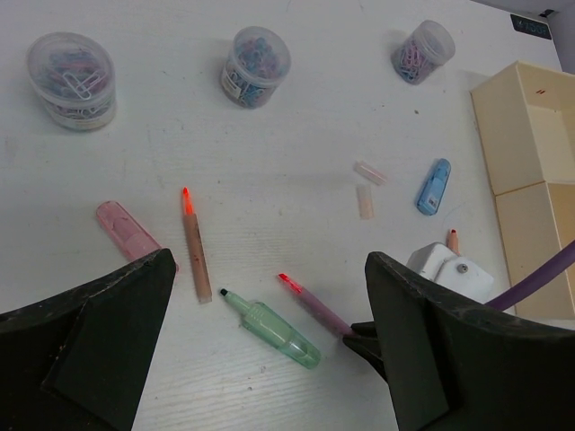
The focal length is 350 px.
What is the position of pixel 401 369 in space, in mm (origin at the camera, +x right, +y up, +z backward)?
(36, -46, -106)

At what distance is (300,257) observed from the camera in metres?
0.360

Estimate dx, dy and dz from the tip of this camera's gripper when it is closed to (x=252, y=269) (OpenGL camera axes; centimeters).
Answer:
(-2.1, -3.2, -18.8)

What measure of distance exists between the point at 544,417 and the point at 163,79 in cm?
36.9

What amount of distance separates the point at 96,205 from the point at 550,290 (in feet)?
1.670

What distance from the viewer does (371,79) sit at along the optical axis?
45.2 cm

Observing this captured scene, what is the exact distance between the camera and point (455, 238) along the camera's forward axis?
438mm

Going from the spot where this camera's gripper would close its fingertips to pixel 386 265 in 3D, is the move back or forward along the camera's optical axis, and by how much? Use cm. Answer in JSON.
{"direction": "back", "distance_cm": 2.6}

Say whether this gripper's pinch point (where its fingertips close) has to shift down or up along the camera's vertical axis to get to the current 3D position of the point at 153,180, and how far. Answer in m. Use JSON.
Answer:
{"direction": "up", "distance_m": 0.051}

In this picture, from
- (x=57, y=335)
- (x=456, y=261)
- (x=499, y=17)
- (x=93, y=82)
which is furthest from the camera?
(x=499, y=17)

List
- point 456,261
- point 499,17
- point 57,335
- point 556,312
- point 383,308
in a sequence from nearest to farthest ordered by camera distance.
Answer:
point 57,335, point 383,308, point 456,261, point 556,312, point 499,17

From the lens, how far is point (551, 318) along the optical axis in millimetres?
424

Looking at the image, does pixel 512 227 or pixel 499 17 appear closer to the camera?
pixel 512 227

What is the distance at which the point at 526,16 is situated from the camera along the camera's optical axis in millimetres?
658

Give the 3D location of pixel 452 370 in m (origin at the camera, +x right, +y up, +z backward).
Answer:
(0.037, -0.032, -0.075)

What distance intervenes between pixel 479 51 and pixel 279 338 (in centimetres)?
54.8

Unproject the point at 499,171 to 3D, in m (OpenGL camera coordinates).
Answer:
(0.302, 0.065, -0.482)

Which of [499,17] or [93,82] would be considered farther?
[499,17]

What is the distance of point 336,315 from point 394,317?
25.6cm

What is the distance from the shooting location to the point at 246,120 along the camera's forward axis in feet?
1.211

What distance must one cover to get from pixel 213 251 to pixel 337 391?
183 millimetres

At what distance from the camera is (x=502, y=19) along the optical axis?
23.91 inches

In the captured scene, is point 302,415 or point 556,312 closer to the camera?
point 302,415

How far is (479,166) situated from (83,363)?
0.539 metres

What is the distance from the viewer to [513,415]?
0.197 feet

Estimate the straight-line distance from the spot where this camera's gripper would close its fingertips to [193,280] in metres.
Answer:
0.184

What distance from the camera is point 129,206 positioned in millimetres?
307
